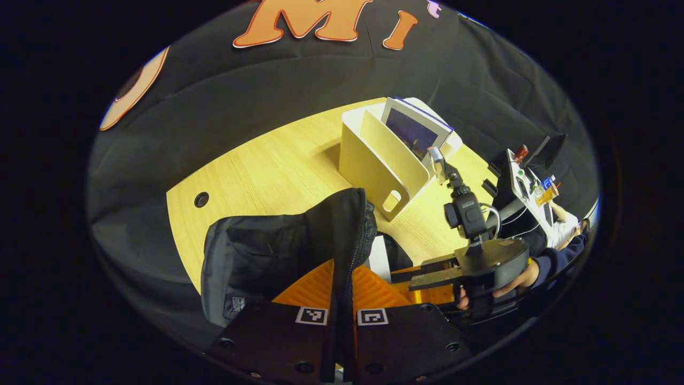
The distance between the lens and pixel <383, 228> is 15.3 in.
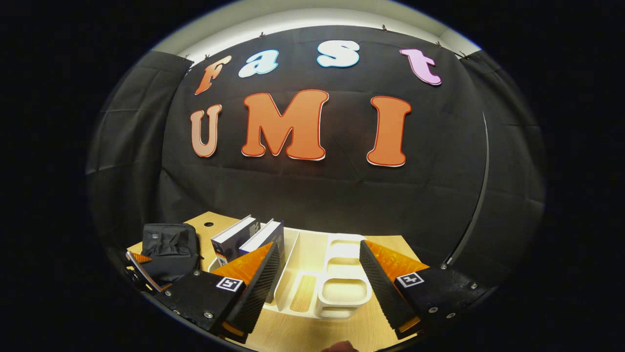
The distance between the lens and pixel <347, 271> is 11.2 in.
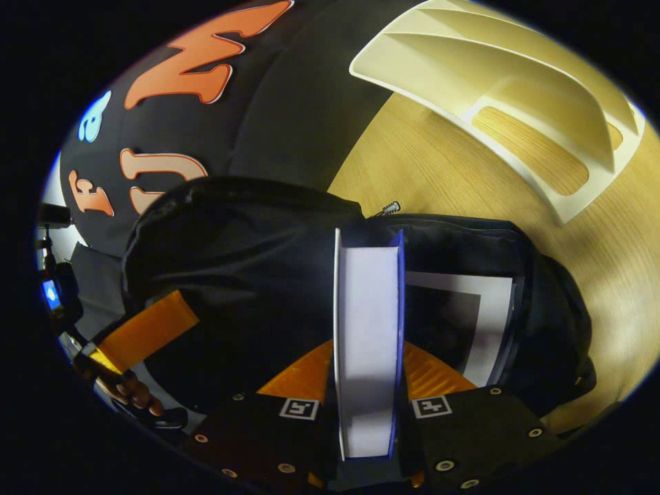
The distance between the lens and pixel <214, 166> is 20.1 in.
